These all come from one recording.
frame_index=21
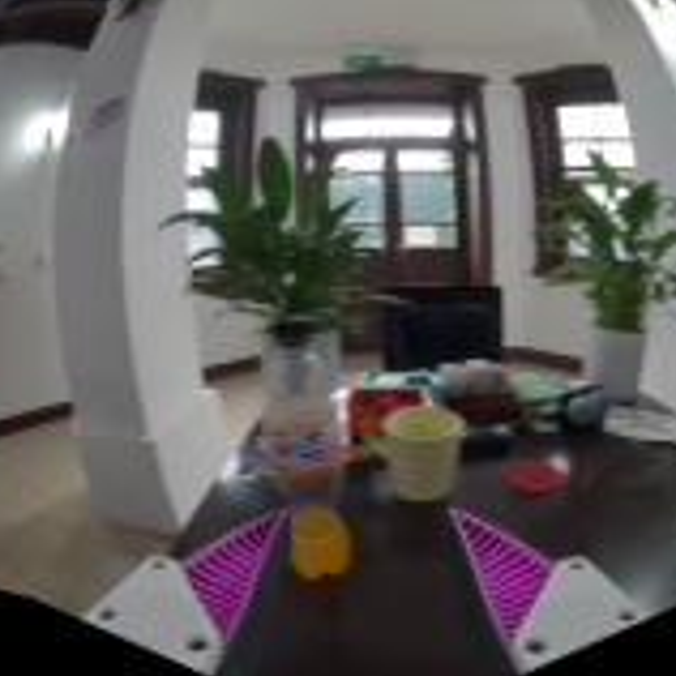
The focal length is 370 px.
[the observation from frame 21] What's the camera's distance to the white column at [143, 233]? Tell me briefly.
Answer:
Roughly 113 centimeters.
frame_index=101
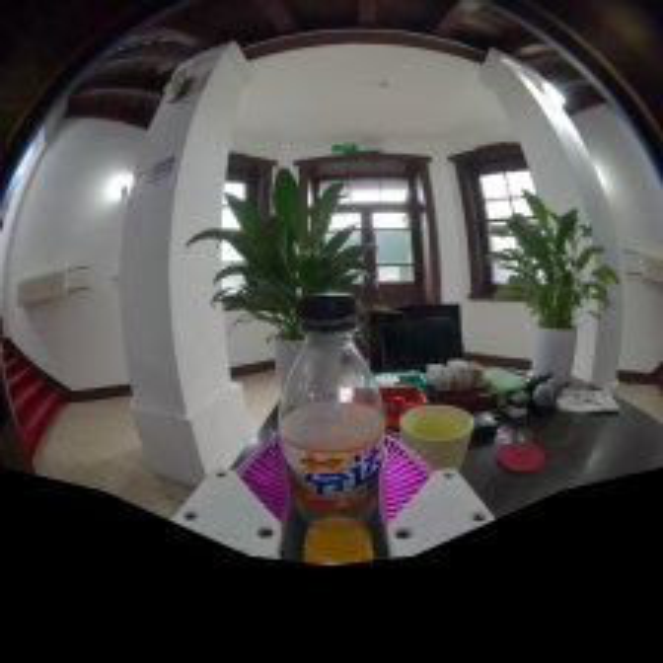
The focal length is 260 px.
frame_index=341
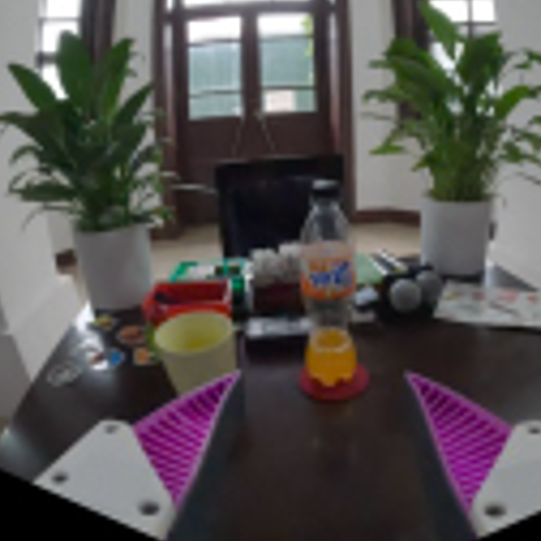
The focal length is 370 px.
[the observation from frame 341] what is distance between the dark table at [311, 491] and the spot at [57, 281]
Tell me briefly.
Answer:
About 150 centimeters apart.
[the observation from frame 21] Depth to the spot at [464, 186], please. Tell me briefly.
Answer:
Approximately 325 centimeters.
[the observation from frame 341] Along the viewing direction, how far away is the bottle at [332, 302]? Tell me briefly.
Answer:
It's 38 centimeters away.
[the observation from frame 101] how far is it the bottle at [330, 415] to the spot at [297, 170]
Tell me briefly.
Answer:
Just about 365 centimeters.
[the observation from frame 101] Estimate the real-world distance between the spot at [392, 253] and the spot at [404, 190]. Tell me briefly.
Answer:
It comes to 96 centimeters.
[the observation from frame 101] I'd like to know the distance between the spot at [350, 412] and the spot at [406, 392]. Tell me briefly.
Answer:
About 41 centimeters, straight-line.
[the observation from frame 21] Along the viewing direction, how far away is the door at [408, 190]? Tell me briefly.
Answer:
Maybe 338 centimeters.
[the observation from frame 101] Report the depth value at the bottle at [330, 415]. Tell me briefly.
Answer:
10 centimeters from the camera.
